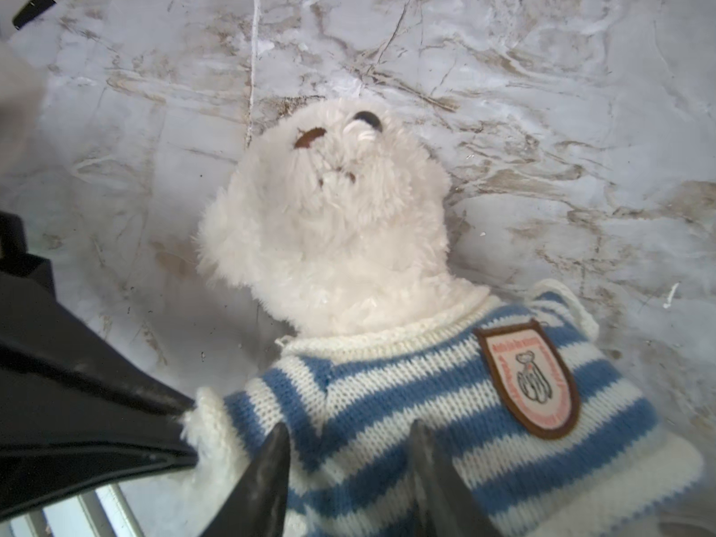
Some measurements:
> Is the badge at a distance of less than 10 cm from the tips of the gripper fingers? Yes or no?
Yes
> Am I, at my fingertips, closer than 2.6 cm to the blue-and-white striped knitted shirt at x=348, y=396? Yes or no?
Yes
